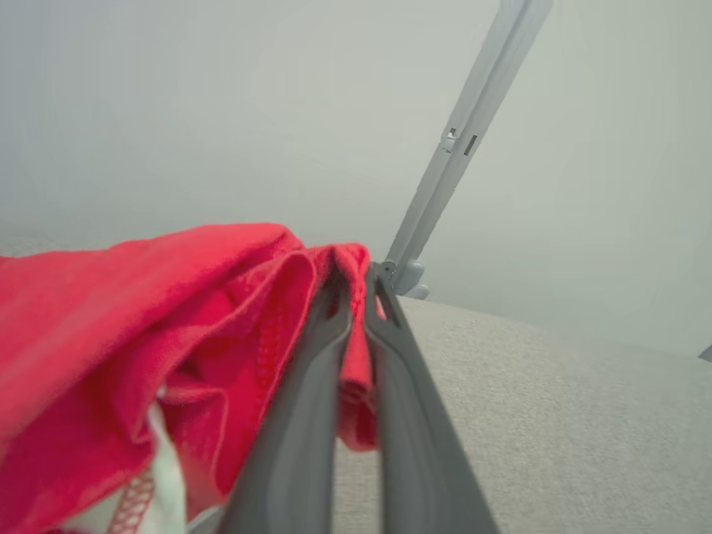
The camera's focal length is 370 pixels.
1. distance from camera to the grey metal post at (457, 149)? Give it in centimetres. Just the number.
59.0
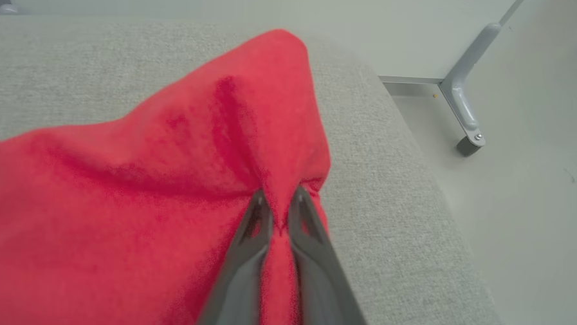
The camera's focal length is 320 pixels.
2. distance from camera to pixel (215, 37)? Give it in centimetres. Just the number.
28.4
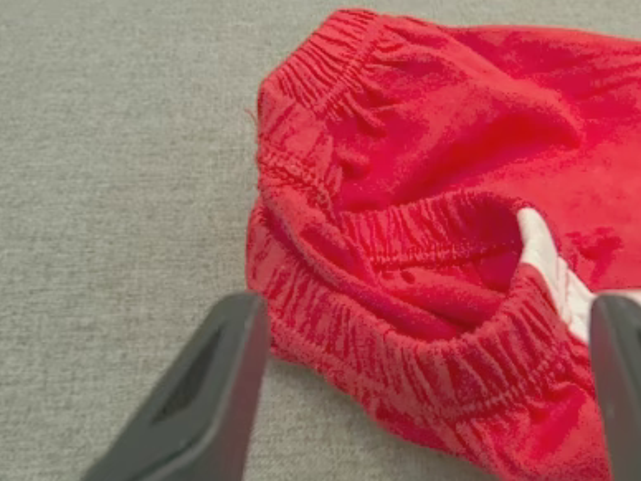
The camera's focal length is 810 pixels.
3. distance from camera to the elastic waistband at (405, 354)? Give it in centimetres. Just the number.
15.8
